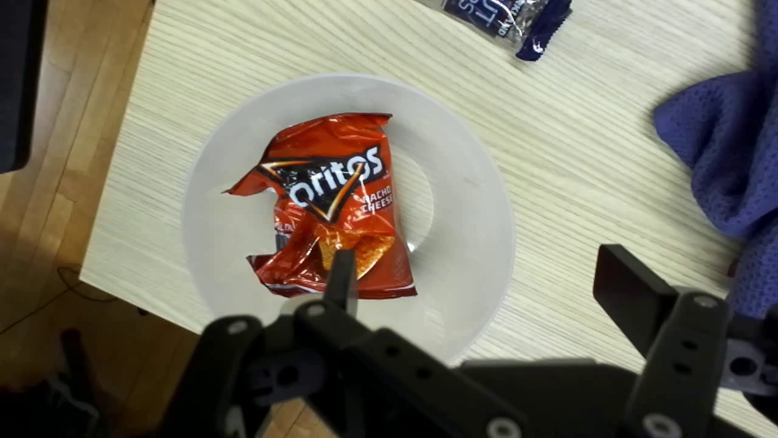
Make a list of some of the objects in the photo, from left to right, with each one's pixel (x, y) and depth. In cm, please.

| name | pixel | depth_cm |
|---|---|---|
| red Doritos chip bag | [330, 176] | 27.5 |
| white plastic bowl | [455, 208] | 32.9 |
| blue cloth towel | [724, 128] | 28.1 |

